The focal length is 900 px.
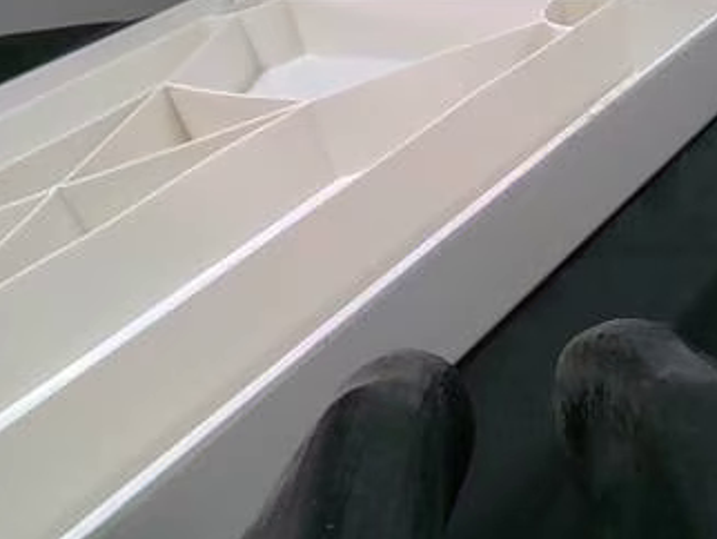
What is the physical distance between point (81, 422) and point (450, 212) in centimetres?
9.1

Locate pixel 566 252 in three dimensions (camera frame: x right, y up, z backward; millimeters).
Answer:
(51, 4, -217)

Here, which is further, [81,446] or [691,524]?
[81,446]

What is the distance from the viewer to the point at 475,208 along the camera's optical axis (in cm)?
18.8

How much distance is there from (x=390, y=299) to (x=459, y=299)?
2.4cm

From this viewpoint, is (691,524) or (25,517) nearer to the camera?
(691,524)

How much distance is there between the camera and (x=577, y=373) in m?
0.093

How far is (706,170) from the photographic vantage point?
0.239 m

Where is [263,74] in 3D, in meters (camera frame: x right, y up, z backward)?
(-0.045, 0.095, -0.447)

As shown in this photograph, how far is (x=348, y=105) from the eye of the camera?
0.292 m

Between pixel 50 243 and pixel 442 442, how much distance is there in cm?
21.7

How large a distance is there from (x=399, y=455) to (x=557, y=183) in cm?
14.6

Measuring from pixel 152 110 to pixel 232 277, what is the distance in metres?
0.186

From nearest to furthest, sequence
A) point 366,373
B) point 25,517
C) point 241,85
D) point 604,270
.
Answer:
1. point 366,373
2. point 25,517
3. point 604,270
4. point 241,85

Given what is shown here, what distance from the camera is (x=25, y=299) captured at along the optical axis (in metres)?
0.232

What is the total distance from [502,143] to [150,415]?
10.6 centimetres

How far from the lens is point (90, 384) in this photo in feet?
0.521

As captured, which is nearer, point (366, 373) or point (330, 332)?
point (366, 373)

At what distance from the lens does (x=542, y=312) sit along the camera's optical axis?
20.8 centimetres

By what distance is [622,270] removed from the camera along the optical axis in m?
0.210

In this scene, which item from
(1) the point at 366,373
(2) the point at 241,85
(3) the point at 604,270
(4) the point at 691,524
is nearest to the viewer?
(4) the point at 691,524

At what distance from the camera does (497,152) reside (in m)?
0.217

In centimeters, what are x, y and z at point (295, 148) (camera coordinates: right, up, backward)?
(-1.9, 3.8, -28.7)
